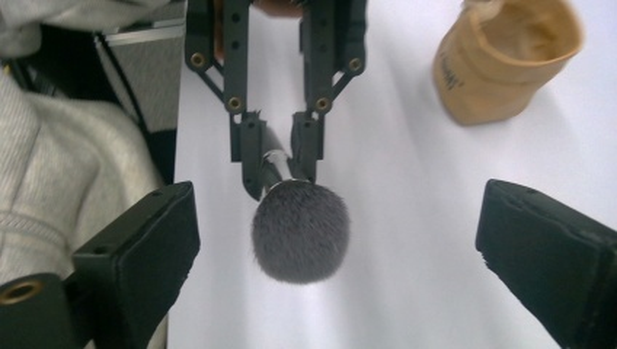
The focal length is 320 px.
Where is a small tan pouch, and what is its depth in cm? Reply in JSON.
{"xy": [508, 47], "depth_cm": 25.2}
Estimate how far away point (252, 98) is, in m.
0.29
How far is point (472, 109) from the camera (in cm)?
24.7
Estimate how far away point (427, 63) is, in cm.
29.5
